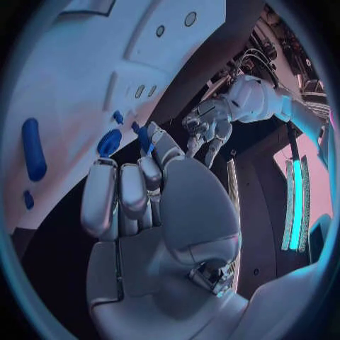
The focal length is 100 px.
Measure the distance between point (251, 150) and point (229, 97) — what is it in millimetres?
2666

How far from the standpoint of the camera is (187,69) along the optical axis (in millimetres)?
191

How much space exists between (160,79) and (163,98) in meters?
0.102

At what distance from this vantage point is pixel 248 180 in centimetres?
170.3

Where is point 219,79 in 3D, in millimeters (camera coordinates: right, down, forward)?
(744, -1047, 1021)

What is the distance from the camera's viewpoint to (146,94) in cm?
15.5

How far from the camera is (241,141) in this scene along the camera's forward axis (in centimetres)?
209.6

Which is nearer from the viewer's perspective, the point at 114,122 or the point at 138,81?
the point at 138,81

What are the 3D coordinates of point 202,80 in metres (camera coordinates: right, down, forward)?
(0.160, -0.329, 0.350)

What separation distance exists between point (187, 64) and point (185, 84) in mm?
103

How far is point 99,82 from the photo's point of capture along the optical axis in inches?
2.80

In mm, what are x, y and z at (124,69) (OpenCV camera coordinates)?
(-50, -95, 83)

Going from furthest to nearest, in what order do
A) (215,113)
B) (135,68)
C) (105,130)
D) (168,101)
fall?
(168,101) > (215,113) > (105,130) > (135,68)

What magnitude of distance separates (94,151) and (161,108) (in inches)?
9.29

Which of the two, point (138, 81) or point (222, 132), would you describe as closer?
point (138, 81)

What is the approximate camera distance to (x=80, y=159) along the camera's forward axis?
0.138 m

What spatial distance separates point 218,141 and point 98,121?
0.755ft

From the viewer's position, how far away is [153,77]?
13.2 cm

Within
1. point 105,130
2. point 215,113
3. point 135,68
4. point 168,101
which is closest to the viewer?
point 135,68

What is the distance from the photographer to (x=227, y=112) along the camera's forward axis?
0.190 meters

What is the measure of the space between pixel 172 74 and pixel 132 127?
143 mm

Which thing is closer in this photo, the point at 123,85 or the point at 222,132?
the point at 123,85

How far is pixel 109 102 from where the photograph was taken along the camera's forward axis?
0.342 ft
